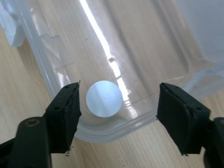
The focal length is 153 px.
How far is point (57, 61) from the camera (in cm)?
22.2
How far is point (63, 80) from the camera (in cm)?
21.9
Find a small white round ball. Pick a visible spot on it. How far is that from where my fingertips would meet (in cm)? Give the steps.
Where the fingertips would meet: pixel (118, 92), depth ≈ 11.2 cm
Small white round ball: pixel (103, 98), depth ≈ 16.1 cm
Forward = object depth - fingertip depth = 16.1 - 11.2 = 4.9 cm
Right of the fingertips ≈ -1.1 cm
Down from the fingertips ≈ 0.9 cm
Total distance = √(forward² + right² + down²) = √(4.9² + (-1.1)² + 0.9²) = 5.1 cm
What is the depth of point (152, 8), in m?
0.239
